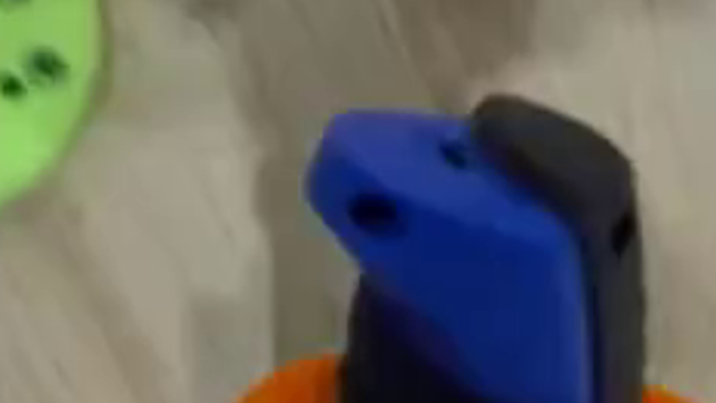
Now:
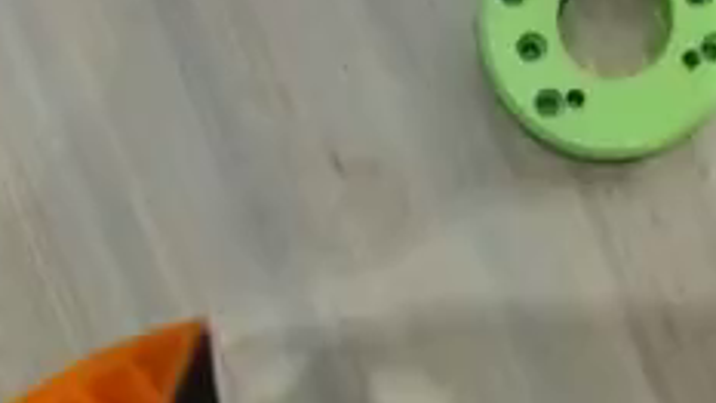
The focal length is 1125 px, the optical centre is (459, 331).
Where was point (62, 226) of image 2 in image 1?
out of view
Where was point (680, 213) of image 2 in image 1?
[49, 273]
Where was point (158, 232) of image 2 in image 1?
out of view
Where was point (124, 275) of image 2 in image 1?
out of view
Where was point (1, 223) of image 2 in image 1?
out of view
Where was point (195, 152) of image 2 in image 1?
out of view
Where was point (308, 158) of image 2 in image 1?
out of view
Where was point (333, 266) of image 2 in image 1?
out of view
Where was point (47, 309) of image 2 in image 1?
out of view
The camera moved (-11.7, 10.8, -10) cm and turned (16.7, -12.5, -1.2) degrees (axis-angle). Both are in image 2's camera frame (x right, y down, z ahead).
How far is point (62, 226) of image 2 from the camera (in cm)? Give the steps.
Same point in image 1: out of view, so can't triangulate
Depth ≈ 38.8 cm
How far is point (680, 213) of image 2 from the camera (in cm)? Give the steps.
Same point in image 1: (49, 273)
Lens distortion: small
Corrected for the turn = (49, 273) rotated by (-16.7, 12.5, 1.2) degrees = (303, 596)
Disparity in y = 596 - 213 = 383 px
Pixels from centre = 596 - 331 = 265 px
Depth = (focal length * move down - pixels from centre * move ahead) / disparity = (1125 * 10.8 - 265 * (-10)) / 383 = (12150 - (-2650)) / 383 = 14800 / 383 = 38.6 cm
